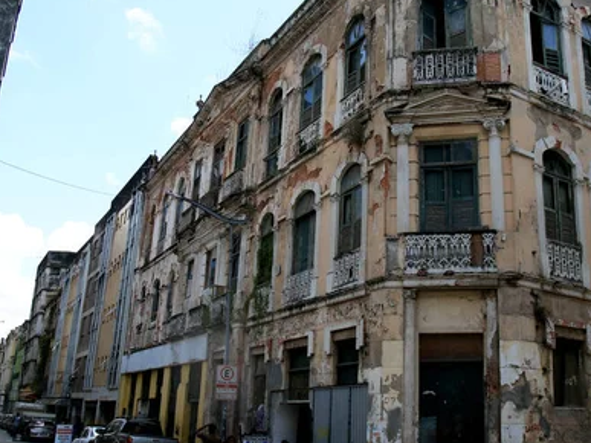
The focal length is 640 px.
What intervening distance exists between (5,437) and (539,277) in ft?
138

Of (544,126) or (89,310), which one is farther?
(89,310)

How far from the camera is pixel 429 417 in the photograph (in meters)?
13.0

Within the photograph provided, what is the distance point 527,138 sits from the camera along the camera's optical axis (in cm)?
1455

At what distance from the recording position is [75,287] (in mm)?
54308

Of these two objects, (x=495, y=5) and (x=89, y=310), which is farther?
(x=89, y=310)

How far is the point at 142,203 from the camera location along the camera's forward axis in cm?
3629

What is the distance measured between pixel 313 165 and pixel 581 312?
26.7ft

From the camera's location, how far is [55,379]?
55.0 metres

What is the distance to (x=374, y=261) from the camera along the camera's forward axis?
1443 cm

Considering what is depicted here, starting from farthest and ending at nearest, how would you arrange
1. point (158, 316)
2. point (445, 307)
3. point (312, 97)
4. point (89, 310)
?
point (89, 310), point (158, 316), point (312, 97), point (445, 307)

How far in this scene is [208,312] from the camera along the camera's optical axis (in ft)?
74.5

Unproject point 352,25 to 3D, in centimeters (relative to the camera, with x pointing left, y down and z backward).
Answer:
(-160, -553, -1807)

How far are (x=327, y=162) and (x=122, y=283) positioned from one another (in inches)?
901

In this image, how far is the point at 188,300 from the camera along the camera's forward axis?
26.1 meters

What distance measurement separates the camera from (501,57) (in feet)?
48.8

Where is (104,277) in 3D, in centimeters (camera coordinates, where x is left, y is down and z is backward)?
(1280, 376, -4349)

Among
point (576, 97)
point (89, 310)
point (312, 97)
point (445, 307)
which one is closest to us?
point (445, 307)

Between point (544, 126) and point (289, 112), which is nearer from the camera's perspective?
point (544, 126)

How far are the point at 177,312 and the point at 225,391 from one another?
455 inches

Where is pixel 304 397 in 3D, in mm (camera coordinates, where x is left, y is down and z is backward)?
(-248, 4691, -16903)

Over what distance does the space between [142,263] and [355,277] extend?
69.2 ft

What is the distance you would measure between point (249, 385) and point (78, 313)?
111 feet
